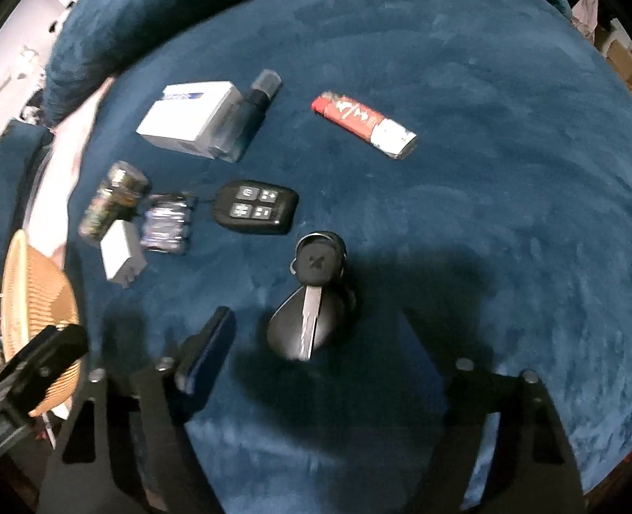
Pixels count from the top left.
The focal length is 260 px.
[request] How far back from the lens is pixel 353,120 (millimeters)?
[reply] Roughly 153 mm.
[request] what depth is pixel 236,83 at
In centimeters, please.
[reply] Roughly 21 cm.
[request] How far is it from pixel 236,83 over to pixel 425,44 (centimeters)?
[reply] Roughly 20 cm.
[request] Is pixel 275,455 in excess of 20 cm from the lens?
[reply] No.
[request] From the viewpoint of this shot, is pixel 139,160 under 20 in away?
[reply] Yes.
